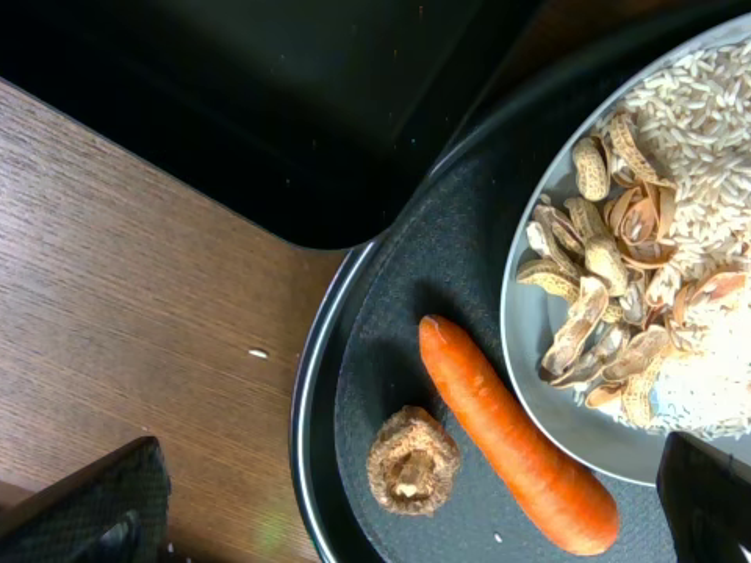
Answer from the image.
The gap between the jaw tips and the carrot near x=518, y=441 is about 4.4 in.
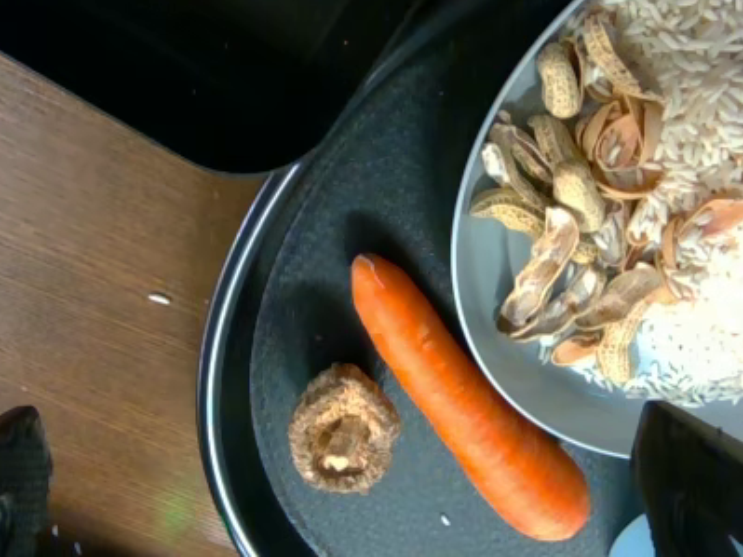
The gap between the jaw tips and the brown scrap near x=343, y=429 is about 4.4 in.
